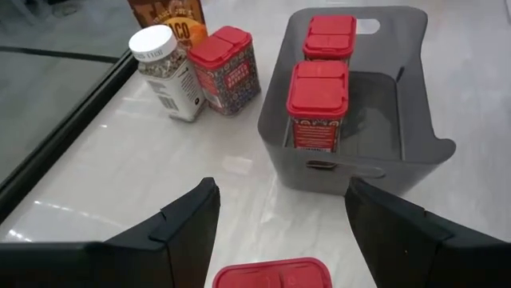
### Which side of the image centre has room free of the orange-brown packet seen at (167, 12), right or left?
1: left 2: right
2

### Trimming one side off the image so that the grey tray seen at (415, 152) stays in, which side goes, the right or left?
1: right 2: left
2

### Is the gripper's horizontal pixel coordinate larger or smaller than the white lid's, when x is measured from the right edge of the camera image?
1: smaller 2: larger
1

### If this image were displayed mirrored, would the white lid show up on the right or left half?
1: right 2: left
1

